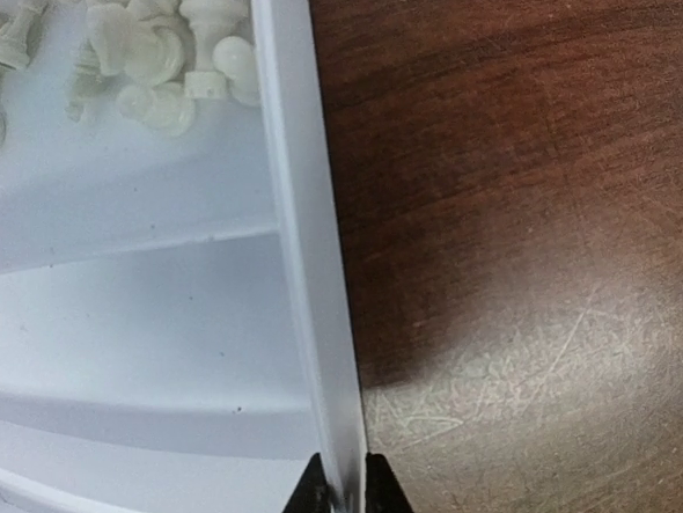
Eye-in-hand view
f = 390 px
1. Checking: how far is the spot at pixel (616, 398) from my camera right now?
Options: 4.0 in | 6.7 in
4.0 in
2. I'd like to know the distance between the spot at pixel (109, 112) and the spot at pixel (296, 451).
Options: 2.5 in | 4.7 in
4.7 in
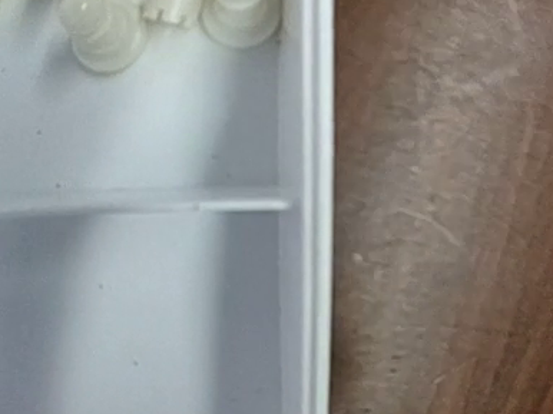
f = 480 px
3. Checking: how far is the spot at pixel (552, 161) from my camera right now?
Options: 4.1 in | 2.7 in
4.1 in
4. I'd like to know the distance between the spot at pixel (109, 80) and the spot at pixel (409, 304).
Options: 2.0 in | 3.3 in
3.3 in
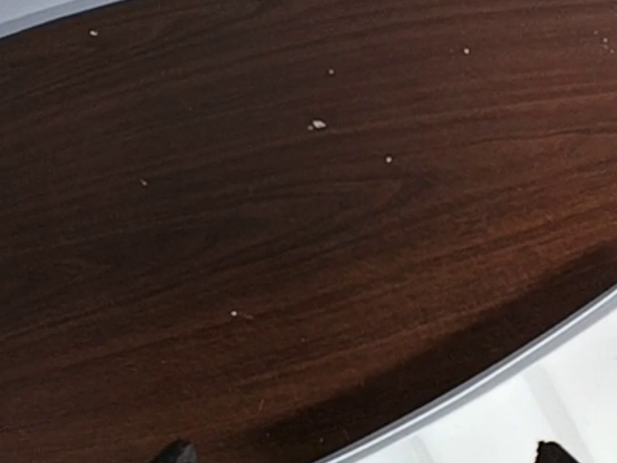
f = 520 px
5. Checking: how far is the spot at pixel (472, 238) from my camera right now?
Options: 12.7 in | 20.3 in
12.7 in
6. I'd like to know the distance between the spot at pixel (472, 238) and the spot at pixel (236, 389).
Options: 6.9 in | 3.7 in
6.9 in
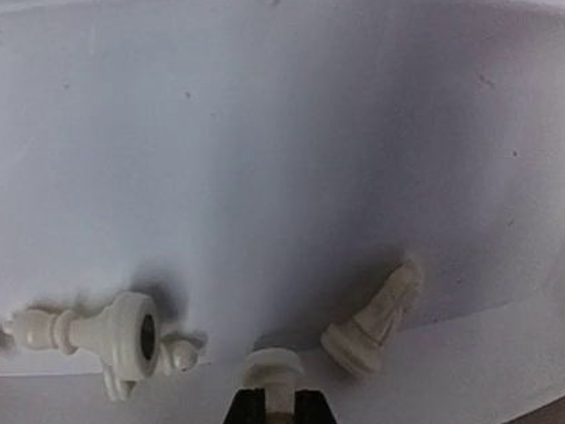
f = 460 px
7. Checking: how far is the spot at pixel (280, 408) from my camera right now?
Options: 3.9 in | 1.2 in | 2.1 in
3.9 in
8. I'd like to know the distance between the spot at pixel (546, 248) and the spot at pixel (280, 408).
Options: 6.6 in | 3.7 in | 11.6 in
3.7 in
